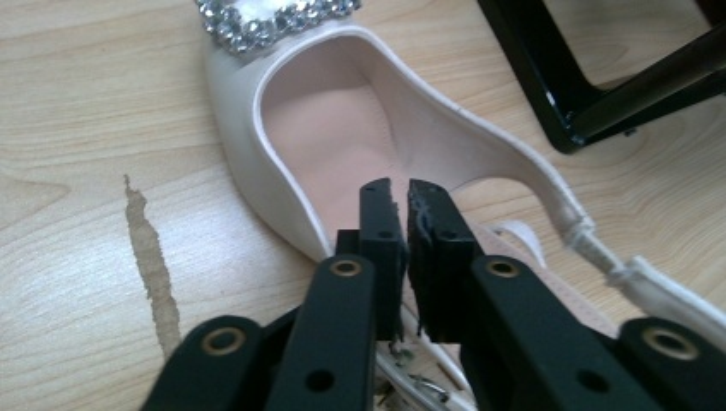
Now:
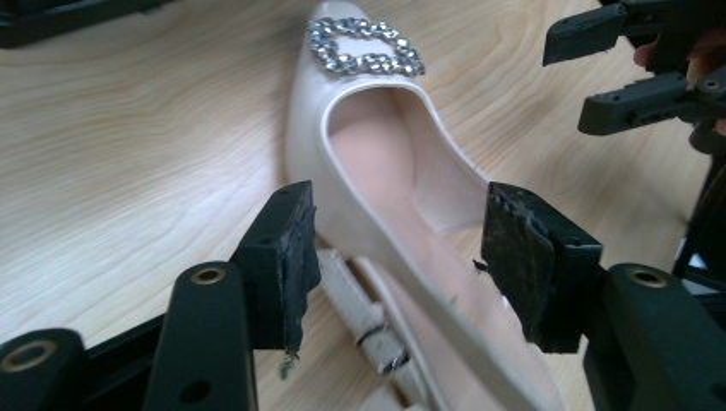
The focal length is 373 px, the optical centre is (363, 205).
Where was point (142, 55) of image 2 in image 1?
[626, 169]
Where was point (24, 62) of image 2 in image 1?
[573, 166]
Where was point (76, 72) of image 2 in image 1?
[595, 177]
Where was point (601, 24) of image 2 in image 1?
out of view
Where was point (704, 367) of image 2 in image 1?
on the gripper
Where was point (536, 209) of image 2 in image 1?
on the gripper
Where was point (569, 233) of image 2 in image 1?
on the gripper
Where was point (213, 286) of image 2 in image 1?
on the gripper
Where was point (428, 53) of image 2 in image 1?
out of view
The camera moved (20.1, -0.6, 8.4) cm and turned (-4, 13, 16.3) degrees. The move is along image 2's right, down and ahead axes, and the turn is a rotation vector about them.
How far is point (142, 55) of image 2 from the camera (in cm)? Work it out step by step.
Match in image 1: (626, 169)
Lens distortion: small
With the camera's turn undone = (626, 169) rotated by (4, -13, -16.3) degrees = (498, 94)
Shift in x = 498 - 142 = 356 px
Pixels from centre = 498 - 363 = 135 px
Depth = (focal length * move right - pixels from centre * move ahead) / shift = (373 * 20.1 - 135 * 8.4) / 356 = (7497.3 - 1134) / 356 = 6363.3 / 356 = 17.9 cm
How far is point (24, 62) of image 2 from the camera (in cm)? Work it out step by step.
Match in image 1: (573, 166)
Lens distortion: small
With the camera's turn undone = (573, 166) rotated by (4, -13, -16.3) degrees = (455, 102)
Shift in x = 455 - 24 = 431 px
Pixels from centre = 455 - 363 = 92 px
Depth = (focal length * move right - pixels from centre * move ahead) / shift = (373 * 20.1 - 92 * 8.4) / 431 = (7497.3 - 772.8) / 431 = 6724.5 / 431 = 15.6 cm
